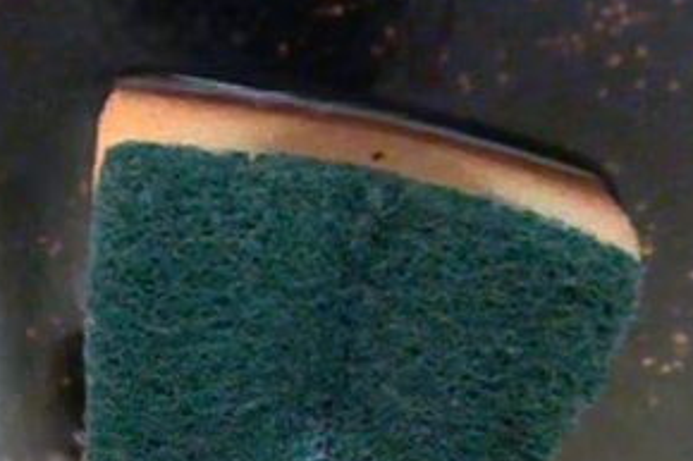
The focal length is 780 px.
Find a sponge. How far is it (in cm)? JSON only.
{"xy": [359, 316], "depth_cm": 7.4}
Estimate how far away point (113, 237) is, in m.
0.07
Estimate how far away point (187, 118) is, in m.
0.07
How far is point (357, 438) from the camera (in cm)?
7.8
